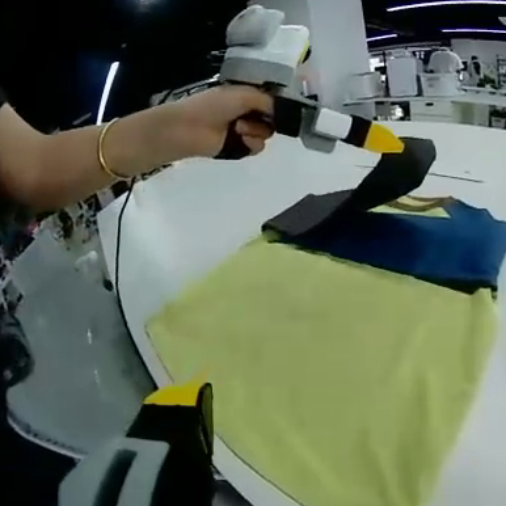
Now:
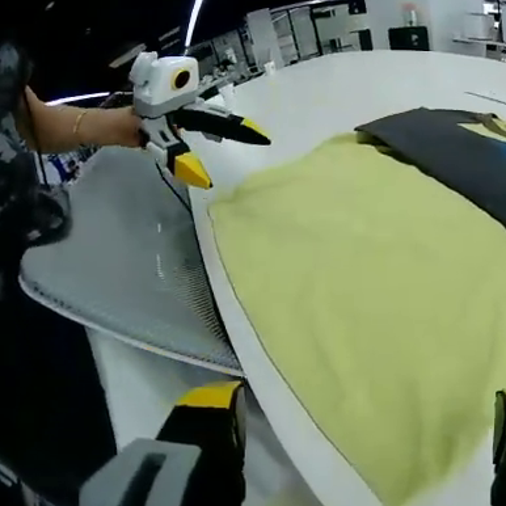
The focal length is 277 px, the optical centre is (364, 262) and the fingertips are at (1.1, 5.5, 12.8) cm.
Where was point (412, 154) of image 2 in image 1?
[319, 244]
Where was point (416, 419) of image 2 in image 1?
[377, 475]
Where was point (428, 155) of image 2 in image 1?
[333, 242]
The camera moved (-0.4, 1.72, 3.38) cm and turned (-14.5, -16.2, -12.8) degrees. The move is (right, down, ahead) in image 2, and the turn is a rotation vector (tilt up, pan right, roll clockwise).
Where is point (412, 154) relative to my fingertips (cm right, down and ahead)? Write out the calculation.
Match in image 1: (319, 244)
Lens distortion: too large to triangulate
Estimated depth ~ 30.3 cm
Right of the camera ~ 5.5 cm
Down from the camera ~ -12.7 cm
From the fingertips = (right, down, depth) - fingertips = (5.5, -12.7, 30.3) - (1.1, 5.5, 12.8) = (4.4, -18.2, 17.5) cm
If I closed now, would that point be between the fingertips? no
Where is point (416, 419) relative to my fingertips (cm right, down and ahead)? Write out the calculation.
Match in image 1: (377, 475)
Lens distortion: too large to triangulate
Estimated depth ~ 13.2 cm
Right of the camera ~ 2.8 cm
Down from the camera ~ 8.6 cm
From the fingertips = (right, down, depth) - fingertips = (2.8, 8.6, 13.2) - (1.1, 5.5, 12.8) = (1.7, 3.1, 0.4) cm
If I closed now, would that point be between the fingertips? no
